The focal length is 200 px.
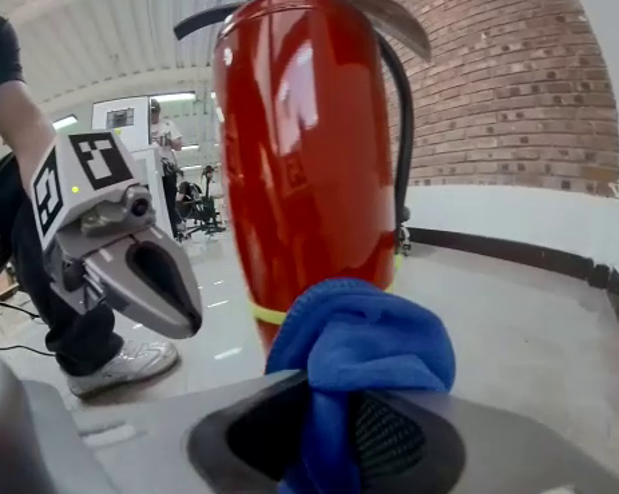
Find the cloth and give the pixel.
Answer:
[364, 338]

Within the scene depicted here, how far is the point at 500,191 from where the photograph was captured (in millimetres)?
712

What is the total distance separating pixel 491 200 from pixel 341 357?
1.12 m

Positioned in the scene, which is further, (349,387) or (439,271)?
(439,271)

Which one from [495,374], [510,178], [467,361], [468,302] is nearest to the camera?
[495,374]

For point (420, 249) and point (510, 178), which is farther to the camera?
point (420, 249)

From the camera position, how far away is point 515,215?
65.0 centimetres

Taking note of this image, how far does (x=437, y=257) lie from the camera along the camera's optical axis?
2.755ft

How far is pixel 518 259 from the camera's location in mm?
632

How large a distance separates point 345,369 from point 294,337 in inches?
1.29

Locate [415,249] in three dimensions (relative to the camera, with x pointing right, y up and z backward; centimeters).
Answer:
(58.2, -0.1, -103.0)

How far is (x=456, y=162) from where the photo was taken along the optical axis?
89.9 cm

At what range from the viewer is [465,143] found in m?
0.83

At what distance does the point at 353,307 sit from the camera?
102 mm

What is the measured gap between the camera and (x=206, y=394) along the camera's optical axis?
0.212 ft

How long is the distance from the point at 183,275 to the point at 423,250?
107.6 centimetres

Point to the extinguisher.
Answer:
[308, 146]

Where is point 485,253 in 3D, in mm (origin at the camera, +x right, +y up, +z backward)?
(854, -4, -775)

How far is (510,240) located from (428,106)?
87.7 cm
